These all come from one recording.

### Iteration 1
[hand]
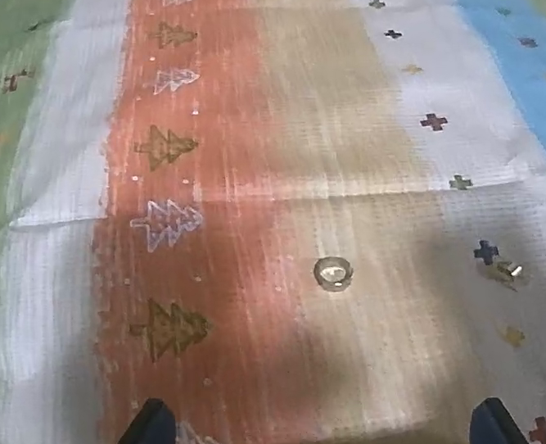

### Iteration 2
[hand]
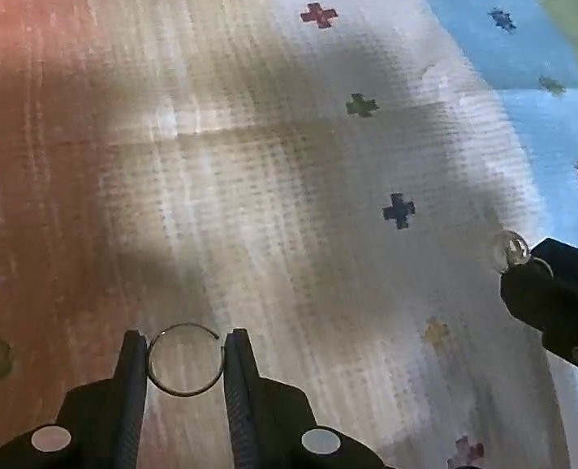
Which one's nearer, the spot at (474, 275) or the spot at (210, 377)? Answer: The spot at (210, 377) is closer.
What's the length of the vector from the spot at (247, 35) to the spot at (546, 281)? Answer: Just about 0.176 metres.
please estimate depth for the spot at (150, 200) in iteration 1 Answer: 0.305 metres or so.
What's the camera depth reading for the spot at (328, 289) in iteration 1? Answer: Approximately 0.273 metres.
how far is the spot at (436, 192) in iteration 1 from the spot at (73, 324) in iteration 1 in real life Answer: 0.234 metres
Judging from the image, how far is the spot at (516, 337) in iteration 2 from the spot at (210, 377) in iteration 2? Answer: Just about 0.143 metres.
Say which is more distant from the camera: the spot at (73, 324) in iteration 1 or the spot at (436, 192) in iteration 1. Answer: That would be the spot at (436, 192) in iteration 1.
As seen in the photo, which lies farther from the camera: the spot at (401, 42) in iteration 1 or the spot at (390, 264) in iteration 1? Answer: Looks like the spot at (401, 42) in iteration 1.
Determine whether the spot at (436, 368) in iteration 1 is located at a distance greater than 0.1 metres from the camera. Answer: Yes.
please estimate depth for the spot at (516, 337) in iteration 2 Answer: 0.217 metres.
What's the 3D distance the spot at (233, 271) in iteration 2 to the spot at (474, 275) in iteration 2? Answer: About 0.112 metres.
